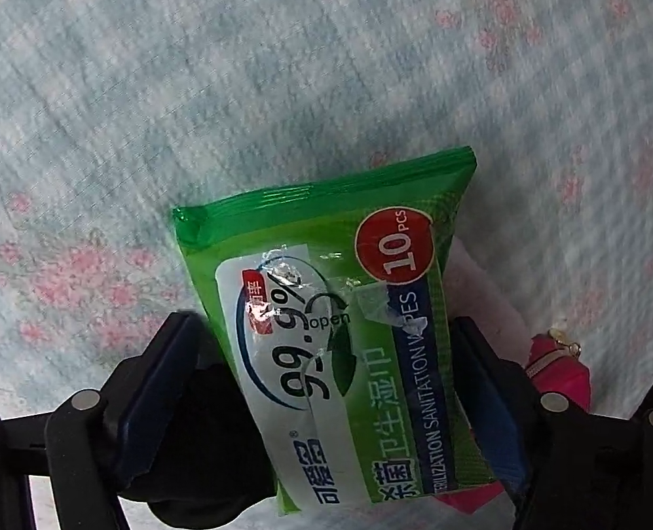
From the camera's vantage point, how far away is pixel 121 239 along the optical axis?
97 mm

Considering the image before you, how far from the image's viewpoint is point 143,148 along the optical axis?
90 mm

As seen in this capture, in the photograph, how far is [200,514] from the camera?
110 mm

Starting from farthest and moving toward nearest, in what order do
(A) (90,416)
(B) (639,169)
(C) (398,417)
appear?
(B) (639,169) > (C) (398,417) > (A) (90,416)

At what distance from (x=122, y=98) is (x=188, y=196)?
3.1cm

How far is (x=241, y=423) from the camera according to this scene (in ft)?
0.382

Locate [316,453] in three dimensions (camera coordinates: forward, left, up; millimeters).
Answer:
(102, 3, -52)

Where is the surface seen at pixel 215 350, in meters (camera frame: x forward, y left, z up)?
(0.121, 0.034, -0.027)

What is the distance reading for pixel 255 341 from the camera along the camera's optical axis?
9.2 cm

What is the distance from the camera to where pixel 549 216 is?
0.508 feet

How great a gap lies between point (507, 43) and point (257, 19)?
86 millimetres

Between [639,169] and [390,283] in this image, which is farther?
[639,169]

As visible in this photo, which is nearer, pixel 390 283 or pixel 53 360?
pixel 390 283

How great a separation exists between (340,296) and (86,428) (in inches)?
2.38

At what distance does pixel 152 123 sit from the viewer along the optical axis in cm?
8.8

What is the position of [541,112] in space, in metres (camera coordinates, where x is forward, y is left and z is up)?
(0.131, -0.083, 0.056)

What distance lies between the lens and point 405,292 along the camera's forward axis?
8.4 centimetres

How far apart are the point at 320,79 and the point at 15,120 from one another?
0.082 meters

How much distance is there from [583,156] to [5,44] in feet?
0.700

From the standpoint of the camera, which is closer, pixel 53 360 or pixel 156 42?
pixel 156 42

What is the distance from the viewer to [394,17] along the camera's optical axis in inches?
3.82

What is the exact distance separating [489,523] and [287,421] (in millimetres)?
347

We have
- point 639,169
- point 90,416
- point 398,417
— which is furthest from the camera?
point 639,169
